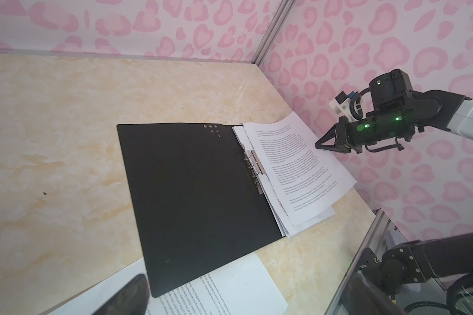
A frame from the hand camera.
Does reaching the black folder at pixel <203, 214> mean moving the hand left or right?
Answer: I'd say left.
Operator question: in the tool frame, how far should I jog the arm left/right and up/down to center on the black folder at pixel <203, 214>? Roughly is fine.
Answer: Go 8 cm left and 17 cm down.
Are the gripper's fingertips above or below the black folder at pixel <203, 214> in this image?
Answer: The gripper's fingertips appear below the black folder at pixel <203, 214> in the image.
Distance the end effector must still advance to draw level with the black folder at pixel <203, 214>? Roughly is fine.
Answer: Looks like 26 cm.
